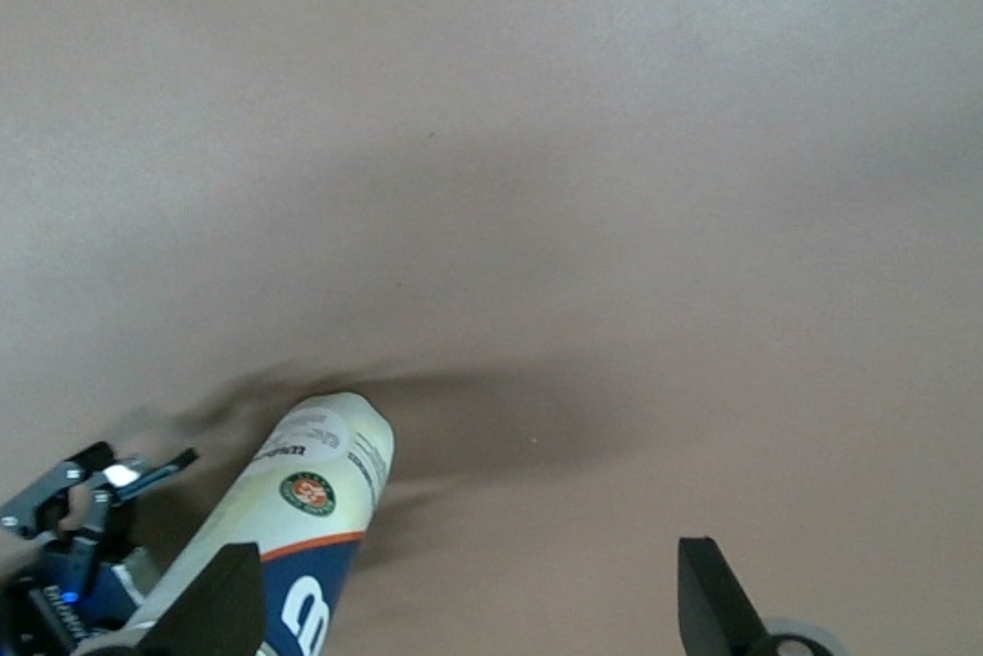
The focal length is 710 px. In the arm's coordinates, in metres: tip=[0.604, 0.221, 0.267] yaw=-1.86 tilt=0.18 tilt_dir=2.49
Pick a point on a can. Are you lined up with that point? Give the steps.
Can: at (307, 575)
Spot straight below the gripper: (524, 268)
Gap right in the picture ≈ -0.087 m
Gap up in the picture ≈ -0.096 m
Picture right, in the arm's axes = (cos(yaw), sin(yaw)) = (cos(-1.86), sin(-1.86)) = (-0.285, -0.958)
Picture up, in the arm's axes = (-sin(yaw), cos(yaw)) = (0.958, -0.285)
Move = gap right · picture right + gap up · picture up = -0.087 · (-0.285, -0.958) + (-0.096) · (0.958, -0.285) = (-0.067, 0.111) m
Goal = tip + move = (0.604, 0.221) + (-0.067, 0.111) = (0.537, 0.332) m
Length of the move = √((-0.067)² + 0.111²) = 0.130 m
Lined up (within 0.02 m)? 0.130 ≥ 0.02, so no
